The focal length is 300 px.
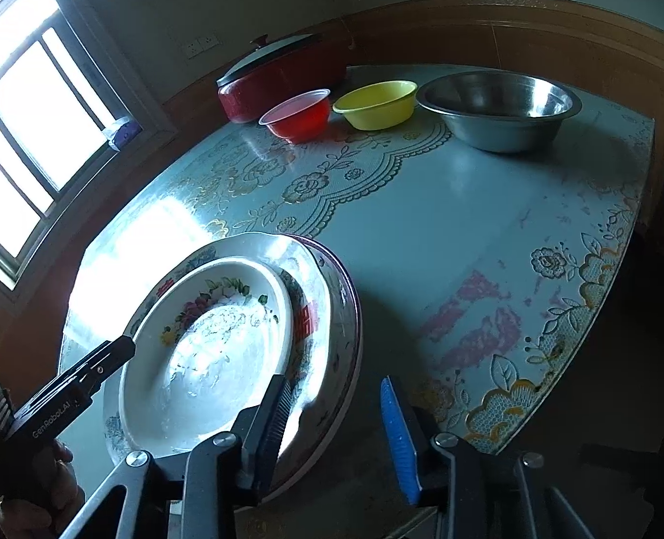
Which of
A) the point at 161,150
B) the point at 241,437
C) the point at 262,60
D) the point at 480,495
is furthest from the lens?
the point at 161,150

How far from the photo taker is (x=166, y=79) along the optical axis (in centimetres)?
104.7

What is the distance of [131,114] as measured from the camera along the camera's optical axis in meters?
1.038

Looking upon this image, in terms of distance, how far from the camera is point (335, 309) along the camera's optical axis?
0.145m

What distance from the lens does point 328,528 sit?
111mm

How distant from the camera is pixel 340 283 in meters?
0.161

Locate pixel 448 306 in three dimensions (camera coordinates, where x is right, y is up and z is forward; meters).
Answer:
(0.071, -0.021, 0.173)

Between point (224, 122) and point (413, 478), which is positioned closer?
point (413, 478)

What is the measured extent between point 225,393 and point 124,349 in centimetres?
9.1

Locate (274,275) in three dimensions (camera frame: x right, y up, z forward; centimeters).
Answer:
(-3.5, -0.3, 18.2)

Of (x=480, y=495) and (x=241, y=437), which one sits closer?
(x=480, y=495)

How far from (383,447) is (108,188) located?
1575 mm

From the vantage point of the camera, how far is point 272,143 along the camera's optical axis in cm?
48.4

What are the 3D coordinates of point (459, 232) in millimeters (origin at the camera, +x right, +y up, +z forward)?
(93, 29, 206)

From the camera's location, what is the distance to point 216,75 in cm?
117.6

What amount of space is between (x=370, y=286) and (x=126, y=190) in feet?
4.868

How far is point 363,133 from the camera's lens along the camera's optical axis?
1.228 ft

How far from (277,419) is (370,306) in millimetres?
116

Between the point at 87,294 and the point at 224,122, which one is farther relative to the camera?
the point at 224,122

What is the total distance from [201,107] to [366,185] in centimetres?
135.5

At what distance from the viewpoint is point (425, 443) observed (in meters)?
0.070

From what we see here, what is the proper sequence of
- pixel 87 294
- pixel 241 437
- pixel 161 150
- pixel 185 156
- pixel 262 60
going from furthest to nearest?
pixel 161 150
pixel 185 156
pixel 262 60
pixel 87 294
pixel 241 437

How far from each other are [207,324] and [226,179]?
0.319 metres
